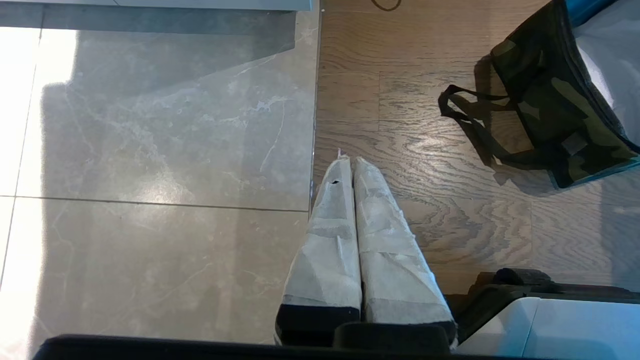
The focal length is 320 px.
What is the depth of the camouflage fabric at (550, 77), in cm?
53.4
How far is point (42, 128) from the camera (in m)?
0.666
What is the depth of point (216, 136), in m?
0.654
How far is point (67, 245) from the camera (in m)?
0.639
